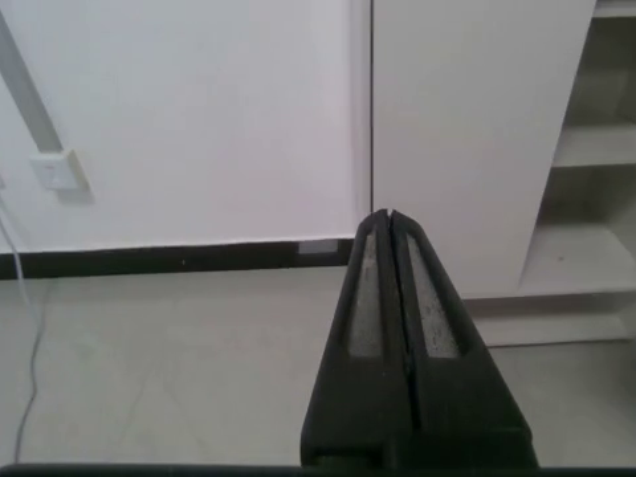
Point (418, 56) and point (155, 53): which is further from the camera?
Point (155, 53), by depth.
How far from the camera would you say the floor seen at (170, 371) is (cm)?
Maybe 77.6 cm.
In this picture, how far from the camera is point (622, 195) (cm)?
It's about 72.4 cm away.
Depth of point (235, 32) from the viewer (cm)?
Roughly 70.1 cm.
